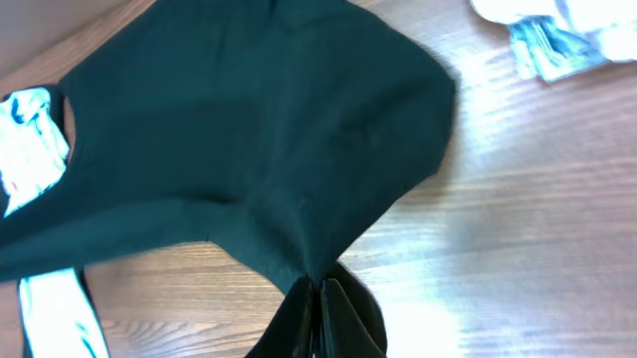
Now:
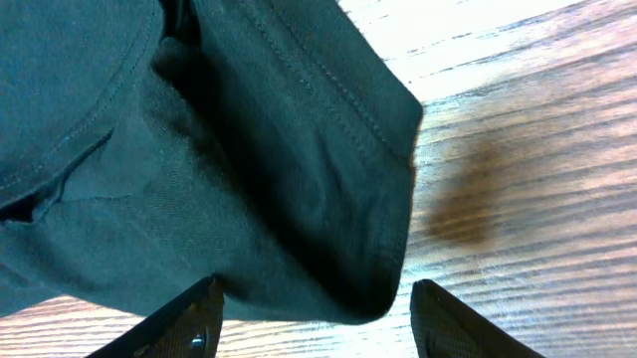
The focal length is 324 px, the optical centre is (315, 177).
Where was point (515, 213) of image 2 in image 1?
[478, 244]
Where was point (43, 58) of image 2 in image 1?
[314, 170]
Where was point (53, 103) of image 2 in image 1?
[314, 186]
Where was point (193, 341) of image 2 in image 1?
on the gripper
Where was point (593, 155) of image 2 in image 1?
[501, 229]
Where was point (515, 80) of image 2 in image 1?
[480, 205]
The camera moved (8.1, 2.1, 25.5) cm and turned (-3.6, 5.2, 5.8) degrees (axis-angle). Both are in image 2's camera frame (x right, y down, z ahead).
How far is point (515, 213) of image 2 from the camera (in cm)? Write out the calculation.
Same point in image 1: (478, 244)
Lens distortion: small
Corrected for the turn = (478, 244) rotated by (3.6, -5.2, -5.8) degrees = (446, 206)
Disparity in x = 446 - 515 = -69 px
Pixels from centre = 446 - 315 = 131 px
Depth = (focal length * move right - pixels from centre * move ahead) / disparity = (324 * 8.1 - 131 * 25.5) / (-69) = (2624.4 - 3340.5) / (-69) = -716.1 / (-69) = 10.4 cm
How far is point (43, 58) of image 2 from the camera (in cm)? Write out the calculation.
Same point in image 1: (314, 170)
Lens distortion: small
Corrected for the turn = (314, 170) rotated by (3.6, -5.2, -5.8) degrees = (283, 151)
Disparity in x = 283 - 43 = 240 px
Pixels from centre = 283 - 315 = -32 px
Depth = (focal length * move right - pixels from centre * move ahead) / disparity = (324 * 8.1 - (-32) * 25.5) / 240 = (2624.4 - (-816)) / 240 = 3440.4 / 240 = 14.3 cm
